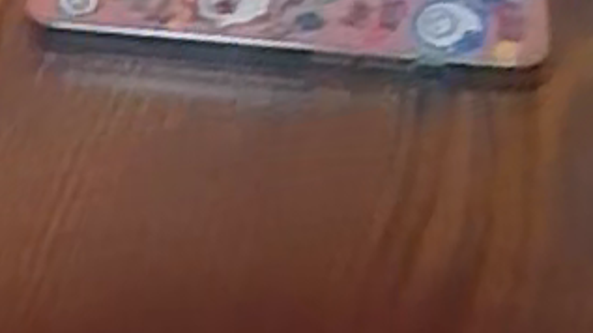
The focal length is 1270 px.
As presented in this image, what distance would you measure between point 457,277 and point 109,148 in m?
0.092

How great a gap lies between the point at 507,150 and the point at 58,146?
11.2cm

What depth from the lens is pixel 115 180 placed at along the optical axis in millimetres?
308

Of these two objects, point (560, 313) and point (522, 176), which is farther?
point (522, 176)

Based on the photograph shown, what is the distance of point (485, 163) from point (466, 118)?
16mm

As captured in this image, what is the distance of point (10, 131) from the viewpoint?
326 mm

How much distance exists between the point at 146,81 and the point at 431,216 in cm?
9.0

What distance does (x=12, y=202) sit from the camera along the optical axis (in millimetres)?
305

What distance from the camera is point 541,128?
323mm

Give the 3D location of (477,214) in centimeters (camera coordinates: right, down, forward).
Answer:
(4.3, 1.1, 29.9)

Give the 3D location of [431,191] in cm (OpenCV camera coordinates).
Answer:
(3.2, 0.6, 30.4)

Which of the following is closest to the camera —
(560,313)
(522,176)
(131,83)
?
(560,313)

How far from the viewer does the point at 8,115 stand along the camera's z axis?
33.1 centimetres

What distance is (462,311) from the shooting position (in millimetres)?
275

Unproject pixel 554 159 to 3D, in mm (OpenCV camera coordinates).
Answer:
(64, -2, 313)

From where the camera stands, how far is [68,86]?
338mm

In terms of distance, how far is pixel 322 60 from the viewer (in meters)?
0.335

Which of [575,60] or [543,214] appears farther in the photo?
[575,60]

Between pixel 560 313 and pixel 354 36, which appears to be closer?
pixel 560 313

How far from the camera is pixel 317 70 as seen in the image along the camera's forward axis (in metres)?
0.335

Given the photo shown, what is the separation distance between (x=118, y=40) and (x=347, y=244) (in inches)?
3.80

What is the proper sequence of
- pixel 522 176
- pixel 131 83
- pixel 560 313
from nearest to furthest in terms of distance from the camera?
pixel 560 313, pixel 522 176, pixel 131 83
